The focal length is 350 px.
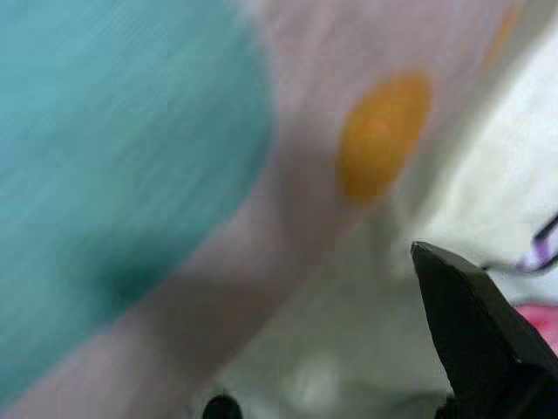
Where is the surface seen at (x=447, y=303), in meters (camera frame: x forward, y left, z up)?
(0.087, -0.040, -0.025)

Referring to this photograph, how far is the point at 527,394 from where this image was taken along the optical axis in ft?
0.214

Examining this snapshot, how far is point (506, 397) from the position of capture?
67mm

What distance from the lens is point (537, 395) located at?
65mm

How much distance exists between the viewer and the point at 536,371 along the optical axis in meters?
0.064

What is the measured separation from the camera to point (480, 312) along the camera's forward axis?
0.247 feet

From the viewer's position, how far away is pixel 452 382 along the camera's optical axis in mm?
80

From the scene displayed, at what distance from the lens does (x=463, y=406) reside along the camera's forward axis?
0.077 meters

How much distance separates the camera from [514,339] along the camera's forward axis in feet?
0.224

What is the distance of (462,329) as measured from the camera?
80 millimetres
